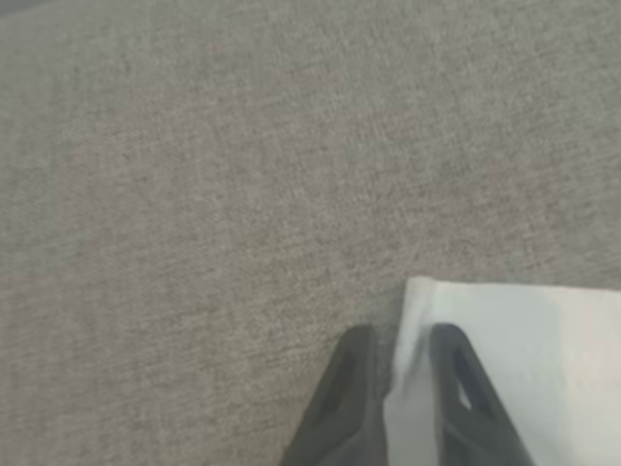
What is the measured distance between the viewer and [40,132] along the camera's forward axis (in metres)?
0.14

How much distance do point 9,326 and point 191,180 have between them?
0.05 meters

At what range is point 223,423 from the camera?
0.340 feet

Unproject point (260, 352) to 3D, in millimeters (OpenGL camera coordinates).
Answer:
(-9, -23, -107)

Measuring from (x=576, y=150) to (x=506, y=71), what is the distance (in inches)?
0.98

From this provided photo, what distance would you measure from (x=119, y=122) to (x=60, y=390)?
0.06 m

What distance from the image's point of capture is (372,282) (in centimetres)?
10.7

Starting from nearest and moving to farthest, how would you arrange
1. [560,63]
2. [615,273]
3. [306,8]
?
[615,273], [560,63], [306,8]

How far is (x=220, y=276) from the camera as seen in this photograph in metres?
0.12

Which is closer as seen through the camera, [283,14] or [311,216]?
[311,216]

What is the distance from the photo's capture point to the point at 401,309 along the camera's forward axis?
0.10 metres

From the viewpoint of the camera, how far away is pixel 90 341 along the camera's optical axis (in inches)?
4.56

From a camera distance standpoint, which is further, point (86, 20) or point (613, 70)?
point (86, 20)

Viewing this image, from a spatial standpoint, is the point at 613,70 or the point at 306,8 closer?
the point at 613,70

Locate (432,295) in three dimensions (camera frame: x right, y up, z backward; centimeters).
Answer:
(2.3, -1.2, -10.3)

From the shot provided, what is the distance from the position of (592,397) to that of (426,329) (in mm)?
32

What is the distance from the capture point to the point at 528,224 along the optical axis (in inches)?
4.13

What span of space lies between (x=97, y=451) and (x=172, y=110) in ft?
0.24

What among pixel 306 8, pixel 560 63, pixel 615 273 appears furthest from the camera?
pixel 306 8

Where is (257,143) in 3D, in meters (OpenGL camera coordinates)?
(-0.011, 0.019, -0.125)

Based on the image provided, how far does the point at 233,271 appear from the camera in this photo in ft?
0.38

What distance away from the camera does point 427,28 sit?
0.13 metres
